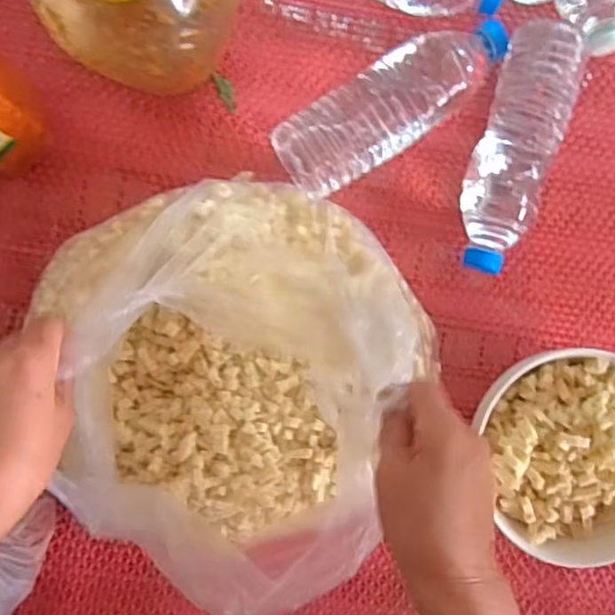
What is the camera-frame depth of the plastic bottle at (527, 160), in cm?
51.2
